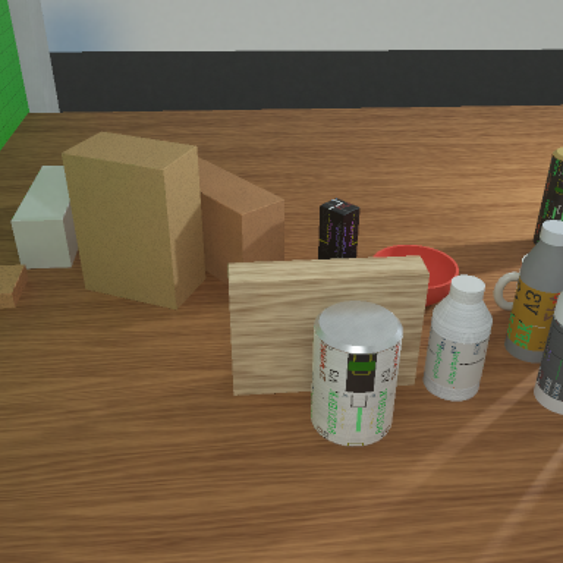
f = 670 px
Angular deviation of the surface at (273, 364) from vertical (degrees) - 0 degrees
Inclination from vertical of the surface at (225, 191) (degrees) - 90 degrees
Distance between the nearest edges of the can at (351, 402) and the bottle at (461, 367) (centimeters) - 5 centimeters
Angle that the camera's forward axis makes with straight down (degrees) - 58 degrees
